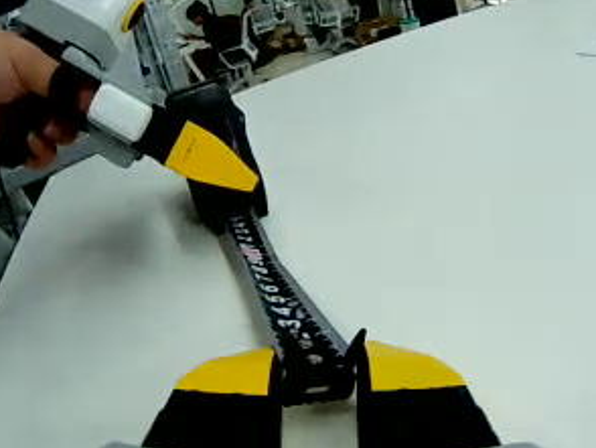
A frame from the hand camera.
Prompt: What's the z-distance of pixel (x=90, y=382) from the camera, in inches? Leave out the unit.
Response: 6.7

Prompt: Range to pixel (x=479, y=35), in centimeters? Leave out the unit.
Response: 55.9

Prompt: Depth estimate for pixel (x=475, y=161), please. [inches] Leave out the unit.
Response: 9.5

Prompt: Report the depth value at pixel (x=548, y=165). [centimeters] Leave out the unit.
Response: 20.8

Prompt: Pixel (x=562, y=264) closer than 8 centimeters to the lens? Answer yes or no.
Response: no

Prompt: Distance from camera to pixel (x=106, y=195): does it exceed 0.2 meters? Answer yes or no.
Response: yes

